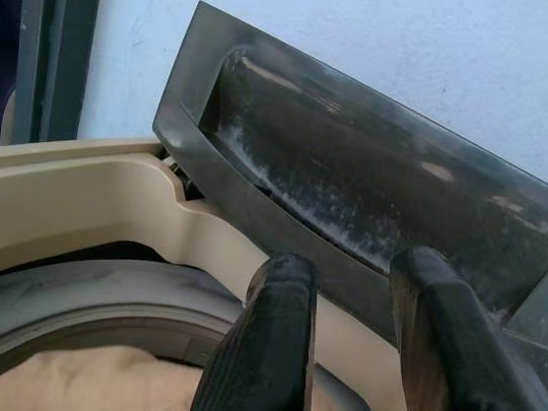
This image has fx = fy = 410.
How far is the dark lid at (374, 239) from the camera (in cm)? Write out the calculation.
Physical size ≈ 16.4 cm
Opposite edges: (339, 304), (437, 125)
Apparent size = √((437 − 339)² + (304 − 125)²) = 204 px
Distance from the camera = focal length × physical size ÷ apparent size = 410 × 16.4 ÷ 204 = 33.0 cm
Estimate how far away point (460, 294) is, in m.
0.071
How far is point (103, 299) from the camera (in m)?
0.376
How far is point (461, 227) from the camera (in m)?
0.311
